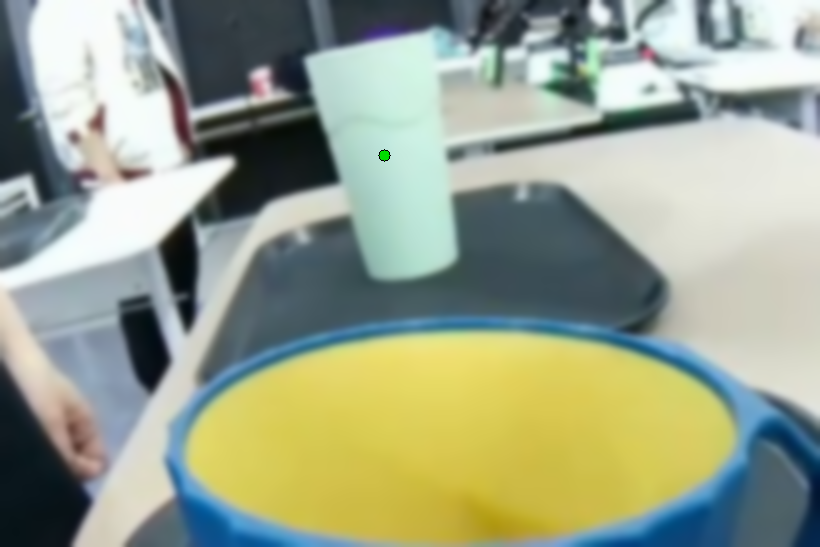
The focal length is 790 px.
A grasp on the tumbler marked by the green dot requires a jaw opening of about 7.4 cm.
